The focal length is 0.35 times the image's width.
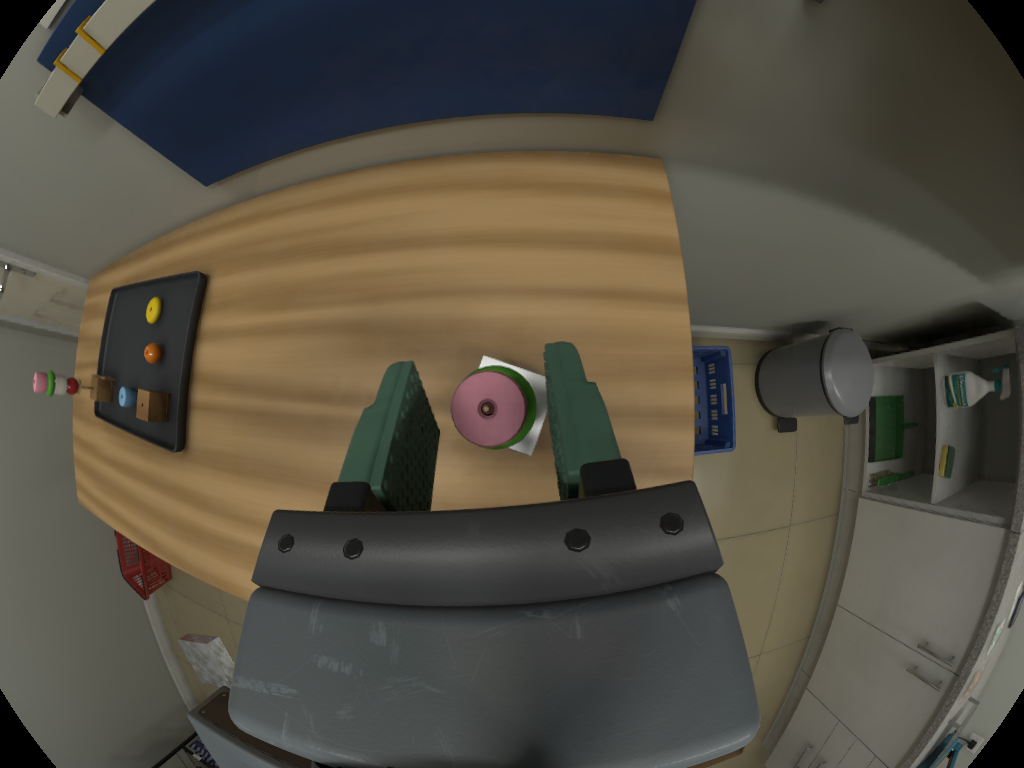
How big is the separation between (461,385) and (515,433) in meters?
0.027

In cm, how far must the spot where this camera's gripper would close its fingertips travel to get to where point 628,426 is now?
18.2

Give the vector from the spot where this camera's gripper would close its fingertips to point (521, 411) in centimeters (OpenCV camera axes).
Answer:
(1.3, 0.7, -0.1)

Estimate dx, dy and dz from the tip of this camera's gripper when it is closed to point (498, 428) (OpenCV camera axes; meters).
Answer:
(0.004, 0.013, -0.002)

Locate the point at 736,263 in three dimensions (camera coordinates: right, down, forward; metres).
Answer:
(0.399, -0.214, 0.528)

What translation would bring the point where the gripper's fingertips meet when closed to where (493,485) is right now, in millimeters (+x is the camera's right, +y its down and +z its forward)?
(-6, 78, 149)

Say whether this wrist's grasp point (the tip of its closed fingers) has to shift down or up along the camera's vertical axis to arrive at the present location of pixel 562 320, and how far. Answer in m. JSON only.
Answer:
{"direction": "up", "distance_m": 0.055}

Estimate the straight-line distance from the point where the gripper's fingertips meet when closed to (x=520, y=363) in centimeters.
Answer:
15.8

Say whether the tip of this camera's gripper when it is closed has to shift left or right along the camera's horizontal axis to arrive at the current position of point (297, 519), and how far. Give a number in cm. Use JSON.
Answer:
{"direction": "left", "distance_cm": 3.9}

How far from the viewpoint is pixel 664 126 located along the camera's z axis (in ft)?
0.827

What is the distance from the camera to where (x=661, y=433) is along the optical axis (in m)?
0.276

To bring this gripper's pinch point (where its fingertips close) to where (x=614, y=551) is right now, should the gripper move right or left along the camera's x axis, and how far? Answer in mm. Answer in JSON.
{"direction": "right", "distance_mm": 27}

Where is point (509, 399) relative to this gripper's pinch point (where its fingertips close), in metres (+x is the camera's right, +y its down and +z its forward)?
(0.008, 0.003, -0.001)

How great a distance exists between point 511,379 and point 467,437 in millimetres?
27

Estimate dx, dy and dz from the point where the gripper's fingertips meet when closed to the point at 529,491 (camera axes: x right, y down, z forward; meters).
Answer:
(0.023, 0.083, 0.147)

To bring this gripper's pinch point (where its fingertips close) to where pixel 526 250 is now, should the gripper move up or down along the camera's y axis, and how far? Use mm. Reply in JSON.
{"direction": "up", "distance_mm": 118}

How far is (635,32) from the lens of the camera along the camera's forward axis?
14.8cm

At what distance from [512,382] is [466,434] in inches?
1.00

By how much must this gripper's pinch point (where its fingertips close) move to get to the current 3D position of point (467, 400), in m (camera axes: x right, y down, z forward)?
(-0.007, 0.003, -0.001)

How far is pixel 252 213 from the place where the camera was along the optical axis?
1.051 ft
